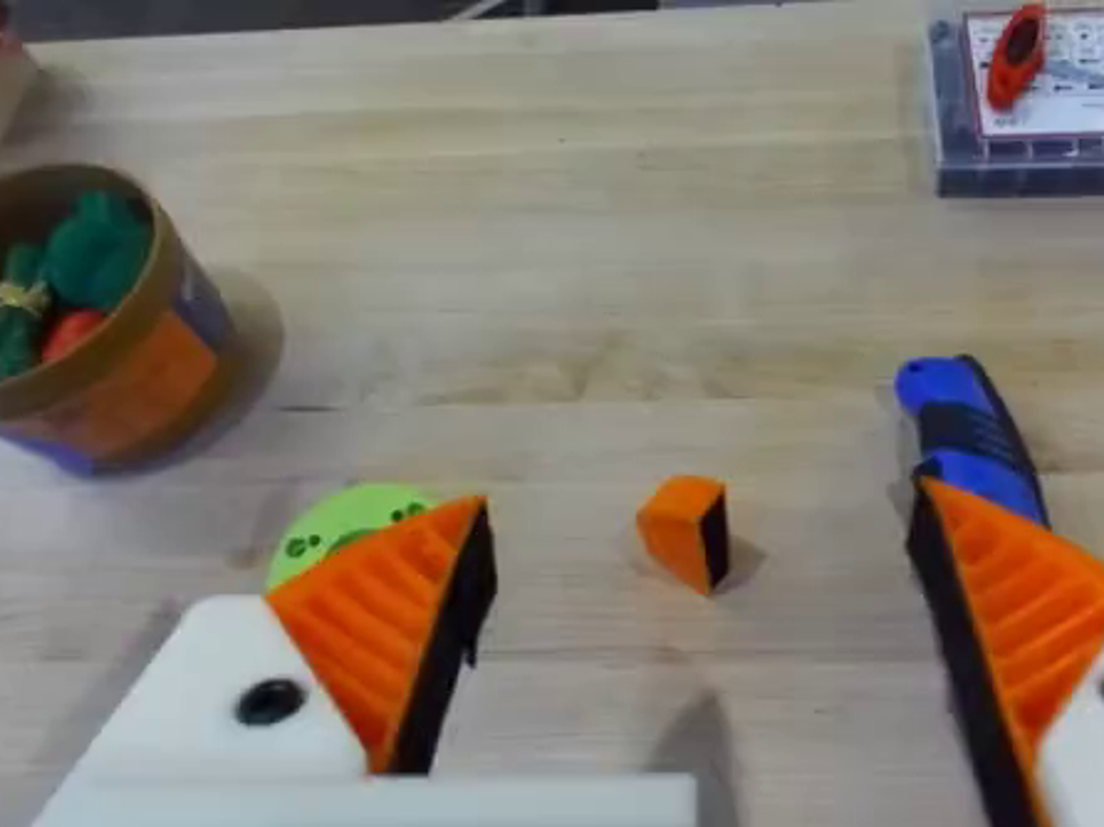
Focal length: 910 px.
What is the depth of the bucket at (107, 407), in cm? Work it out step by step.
True span ~ 14.9 cm
Opposite edges: (58, 167), (58, 461)
Span in the image = 461 - 167 = 294 px
Distance from the camera = focal length * true span / span in the image = 910 * 14.9 / 294 = 46.1 cm
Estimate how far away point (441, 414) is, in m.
0.481
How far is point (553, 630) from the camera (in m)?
0.421
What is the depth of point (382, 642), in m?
0.136
